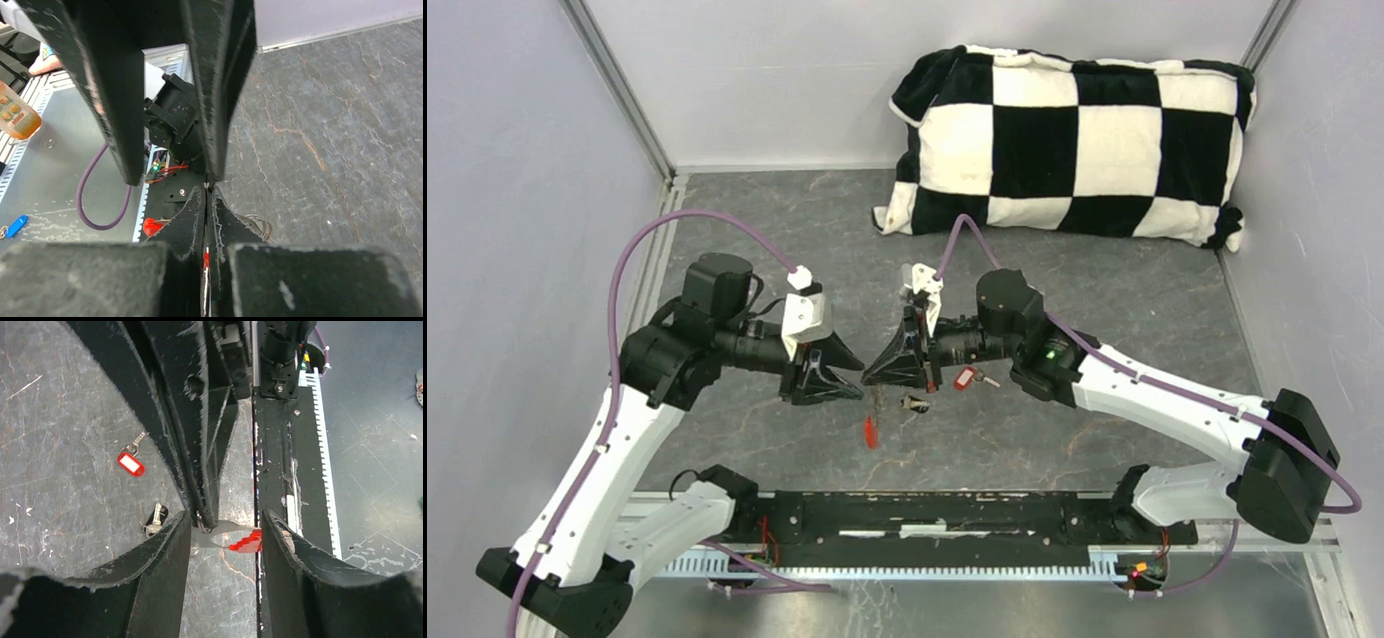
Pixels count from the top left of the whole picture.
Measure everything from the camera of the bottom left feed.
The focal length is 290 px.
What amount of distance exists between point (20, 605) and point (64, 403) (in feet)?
1.735

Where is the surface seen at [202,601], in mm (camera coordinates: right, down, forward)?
(-12, 166, 389)

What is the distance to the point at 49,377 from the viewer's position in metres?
0.507

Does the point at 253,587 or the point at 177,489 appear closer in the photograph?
the point at 177,489

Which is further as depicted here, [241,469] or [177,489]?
[241,469]

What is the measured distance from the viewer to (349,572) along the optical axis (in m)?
0.070

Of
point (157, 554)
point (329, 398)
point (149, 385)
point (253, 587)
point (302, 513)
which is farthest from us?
point (329, 398)

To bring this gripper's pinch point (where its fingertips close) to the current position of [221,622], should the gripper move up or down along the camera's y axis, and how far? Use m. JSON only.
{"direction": "down", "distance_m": 0.172}

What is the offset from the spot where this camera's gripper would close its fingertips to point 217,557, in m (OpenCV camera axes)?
(0.002, 0.094, 0.262)

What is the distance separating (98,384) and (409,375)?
1.970 feet

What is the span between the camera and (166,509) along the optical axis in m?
0.431

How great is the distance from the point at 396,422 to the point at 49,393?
0.618m

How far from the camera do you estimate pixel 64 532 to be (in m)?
0.414

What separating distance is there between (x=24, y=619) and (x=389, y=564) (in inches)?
19.36

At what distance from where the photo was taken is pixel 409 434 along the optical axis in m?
0.501

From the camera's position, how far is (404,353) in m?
0.575

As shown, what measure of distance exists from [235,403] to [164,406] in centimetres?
6.1

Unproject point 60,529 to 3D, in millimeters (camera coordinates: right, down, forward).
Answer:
(-213, 71, 415)

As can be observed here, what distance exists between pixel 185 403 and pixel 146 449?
0.355m

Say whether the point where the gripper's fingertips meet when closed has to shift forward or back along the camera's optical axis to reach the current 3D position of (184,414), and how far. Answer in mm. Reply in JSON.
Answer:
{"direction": "back", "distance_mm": 22}

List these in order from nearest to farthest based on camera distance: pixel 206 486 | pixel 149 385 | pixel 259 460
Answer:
pixel 149 385
pixel 206 486
pixel 259 460

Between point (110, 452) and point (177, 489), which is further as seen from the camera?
point (110, 452)

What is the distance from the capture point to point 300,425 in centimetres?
49.6

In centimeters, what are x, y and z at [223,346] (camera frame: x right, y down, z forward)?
(0.6, -6.6, 14.0)

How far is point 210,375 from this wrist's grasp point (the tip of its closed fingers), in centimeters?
7.4

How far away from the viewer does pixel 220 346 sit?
14.1cm

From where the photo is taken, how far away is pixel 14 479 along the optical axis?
439mm
